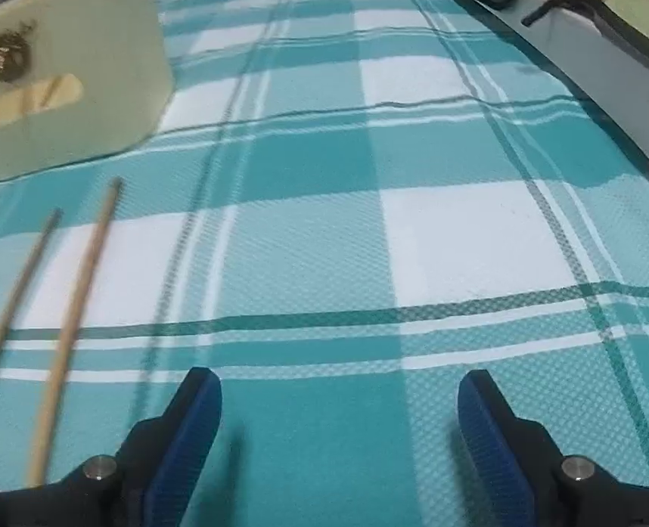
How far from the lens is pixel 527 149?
0.803 feet

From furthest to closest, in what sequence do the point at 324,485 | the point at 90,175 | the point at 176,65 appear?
the point at 176,65, the point at 90,175, the point at 324,485

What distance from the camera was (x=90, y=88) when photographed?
0.261 metres

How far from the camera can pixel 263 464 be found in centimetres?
13.7

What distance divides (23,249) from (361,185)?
0.199m

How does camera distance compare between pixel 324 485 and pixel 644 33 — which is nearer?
pixel 324 485

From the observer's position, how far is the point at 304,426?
14.5 cm

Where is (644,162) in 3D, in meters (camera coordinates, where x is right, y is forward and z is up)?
(0.187, 0.220, 0.058)

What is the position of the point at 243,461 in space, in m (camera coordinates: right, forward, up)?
(-0.026, 0.138, -0.063)

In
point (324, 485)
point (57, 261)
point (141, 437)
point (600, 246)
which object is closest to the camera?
point (141, 437)

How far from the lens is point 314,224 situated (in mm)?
217

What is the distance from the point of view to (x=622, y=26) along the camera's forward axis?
7.95 inches

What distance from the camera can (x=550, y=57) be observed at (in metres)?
0.308

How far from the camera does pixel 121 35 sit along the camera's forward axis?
0.256 meters

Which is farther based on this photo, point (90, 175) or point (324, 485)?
point (90, 175)

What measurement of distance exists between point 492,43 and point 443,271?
0.308 metres

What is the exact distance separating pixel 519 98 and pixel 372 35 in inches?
6.95

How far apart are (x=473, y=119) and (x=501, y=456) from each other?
0.774 feet

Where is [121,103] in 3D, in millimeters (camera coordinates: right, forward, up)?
(-137, 279, 106)

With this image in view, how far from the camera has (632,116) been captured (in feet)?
0.702

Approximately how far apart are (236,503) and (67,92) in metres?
0.269

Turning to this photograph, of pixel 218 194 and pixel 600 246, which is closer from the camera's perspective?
pixel 600 246

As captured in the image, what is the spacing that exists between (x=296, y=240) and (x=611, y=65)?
0.705 feet
